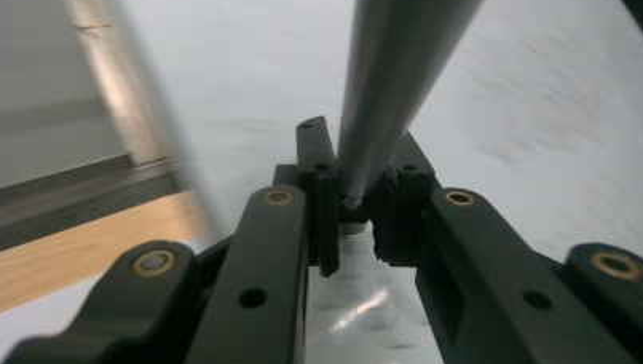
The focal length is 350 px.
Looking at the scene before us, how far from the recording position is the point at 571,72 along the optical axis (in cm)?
22.5

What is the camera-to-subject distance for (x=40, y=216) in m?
1.15

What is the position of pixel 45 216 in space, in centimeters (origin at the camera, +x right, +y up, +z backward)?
(-91.8, -11.4, -115.3)

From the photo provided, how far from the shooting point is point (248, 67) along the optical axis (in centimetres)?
12.9

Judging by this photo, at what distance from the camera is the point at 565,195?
18.3 centimetres

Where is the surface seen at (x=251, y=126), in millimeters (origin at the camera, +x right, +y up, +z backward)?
(-25, 19, -123)

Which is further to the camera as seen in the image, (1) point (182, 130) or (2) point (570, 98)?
(2) point (570, 98)

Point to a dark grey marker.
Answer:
[402,67]

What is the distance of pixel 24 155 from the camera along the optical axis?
3.740 ft

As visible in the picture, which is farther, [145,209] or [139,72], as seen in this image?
[145,209]

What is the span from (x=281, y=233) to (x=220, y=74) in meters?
0.08

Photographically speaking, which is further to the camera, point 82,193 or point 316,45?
point 82,193

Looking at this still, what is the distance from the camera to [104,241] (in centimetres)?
31.9

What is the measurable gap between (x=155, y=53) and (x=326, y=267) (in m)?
0.09

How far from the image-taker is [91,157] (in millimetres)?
1270

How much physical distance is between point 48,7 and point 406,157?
1329 mm

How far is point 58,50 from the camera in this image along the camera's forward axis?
1067mm

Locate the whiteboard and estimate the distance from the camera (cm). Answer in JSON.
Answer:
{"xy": [546, 109], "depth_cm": 20.1}

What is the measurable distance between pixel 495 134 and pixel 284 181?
0.13 meters
